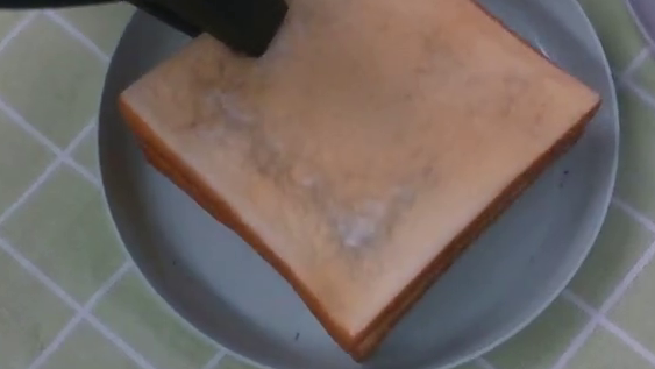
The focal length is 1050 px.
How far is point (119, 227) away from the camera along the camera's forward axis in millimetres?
375

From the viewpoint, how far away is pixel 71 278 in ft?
1.273

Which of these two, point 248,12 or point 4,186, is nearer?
point 248,12

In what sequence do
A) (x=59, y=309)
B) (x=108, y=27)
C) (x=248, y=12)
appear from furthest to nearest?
1. (x=108, y=27)
2. (x=59, y=309)
3. (x=248, y=12)

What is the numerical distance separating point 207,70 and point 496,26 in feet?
0.330

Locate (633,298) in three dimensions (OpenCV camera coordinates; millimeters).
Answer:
(111, 41, 383)

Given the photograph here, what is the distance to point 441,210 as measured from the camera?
0.351 meters

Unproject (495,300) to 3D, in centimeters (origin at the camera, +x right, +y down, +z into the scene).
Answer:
(6.0, 4.2, 37.7)

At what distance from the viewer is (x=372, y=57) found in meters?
0.368

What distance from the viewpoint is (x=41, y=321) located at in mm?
383

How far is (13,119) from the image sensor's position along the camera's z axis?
40.9 centimetres

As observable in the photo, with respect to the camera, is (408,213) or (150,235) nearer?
(408,213)

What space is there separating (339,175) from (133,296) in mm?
92

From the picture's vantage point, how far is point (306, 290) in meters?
0.355

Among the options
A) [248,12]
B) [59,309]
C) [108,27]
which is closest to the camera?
[248,12]

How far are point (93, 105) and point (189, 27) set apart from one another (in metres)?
0.069

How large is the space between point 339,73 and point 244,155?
0.044m

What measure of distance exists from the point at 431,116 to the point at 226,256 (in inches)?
3.62

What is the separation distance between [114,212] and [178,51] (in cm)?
7.1

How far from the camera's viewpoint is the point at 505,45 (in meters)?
0.368

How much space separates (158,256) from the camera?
0.384 m

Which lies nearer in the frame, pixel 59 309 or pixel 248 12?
pixel 248 12

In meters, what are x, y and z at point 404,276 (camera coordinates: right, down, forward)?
(0.025, 0.030, 0.344)
